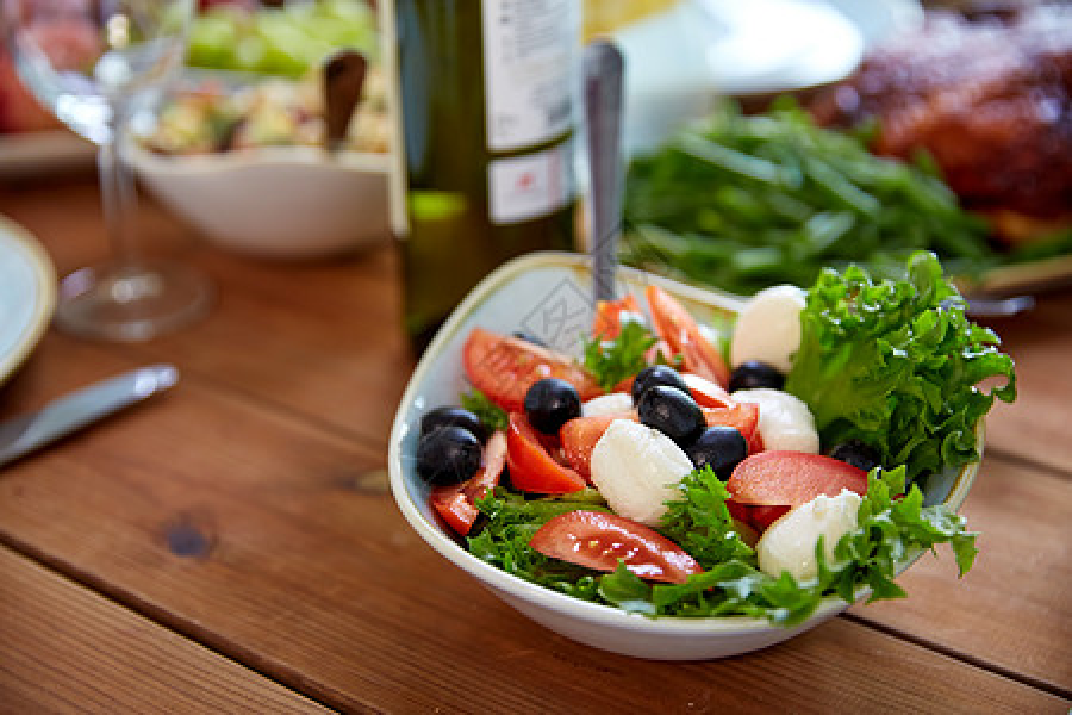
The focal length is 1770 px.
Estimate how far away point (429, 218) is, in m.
0.722
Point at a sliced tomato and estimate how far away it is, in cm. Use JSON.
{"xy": [613, 546], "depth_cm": 50.8}
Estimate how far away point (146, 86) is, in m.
0.738
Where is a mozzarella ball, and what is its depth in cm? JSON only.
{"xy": [806, 535], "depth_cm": 49.4}
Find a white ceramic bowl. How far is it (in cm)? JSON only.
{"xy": [561, 325], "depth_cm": 63.0}
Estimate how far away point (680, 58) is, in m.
0.902
